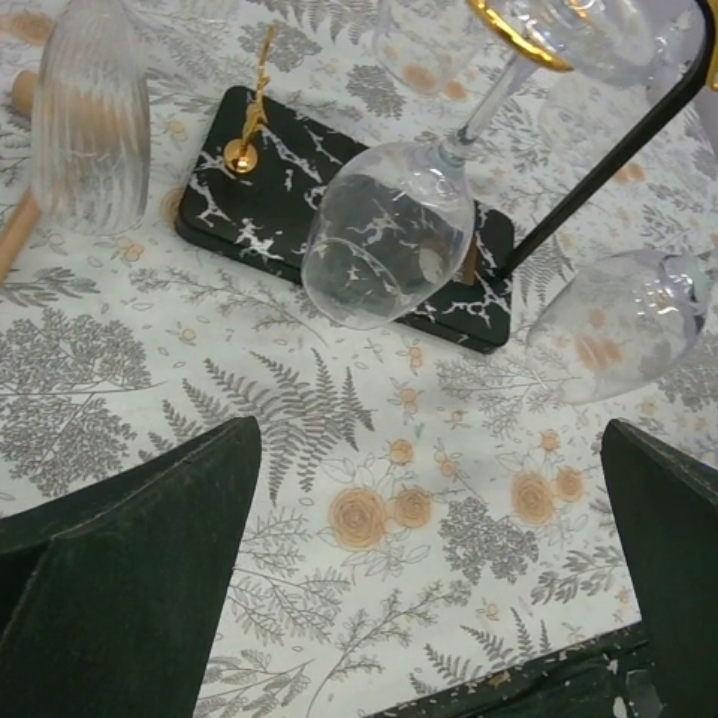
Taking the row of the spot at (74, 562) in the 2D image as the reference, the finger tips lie above it.
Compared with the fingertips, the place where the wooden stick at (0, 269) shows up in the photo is higher.
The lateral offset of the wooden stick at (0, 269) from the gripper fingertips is 0.241 m to the left.
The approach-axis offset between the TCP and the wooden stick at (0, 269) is 0.162 m.
